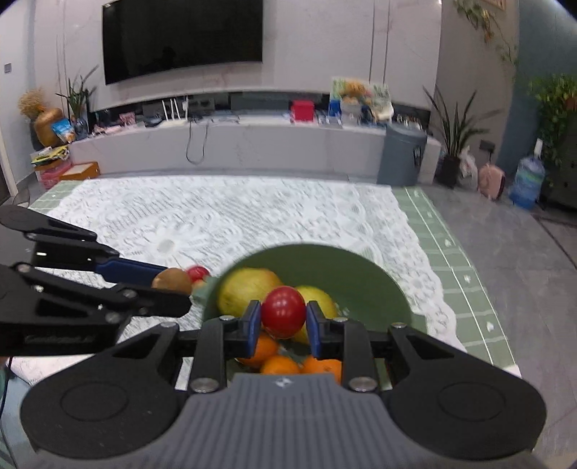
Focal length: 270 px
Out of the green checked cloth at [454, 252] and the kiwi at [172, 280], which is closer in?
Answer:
kiwi
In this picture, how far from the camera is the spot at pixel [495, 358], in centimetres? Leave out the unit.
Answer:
26
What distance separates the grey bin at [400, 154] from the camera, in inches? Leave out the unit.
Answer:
53
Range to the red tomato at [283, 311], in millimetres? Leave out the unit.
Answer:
141
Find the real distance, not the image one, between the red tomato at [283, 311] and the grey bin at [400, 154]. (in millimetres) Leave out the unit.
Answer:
1458
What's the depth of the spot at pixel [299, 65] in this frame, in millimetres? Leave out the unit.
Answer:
1482
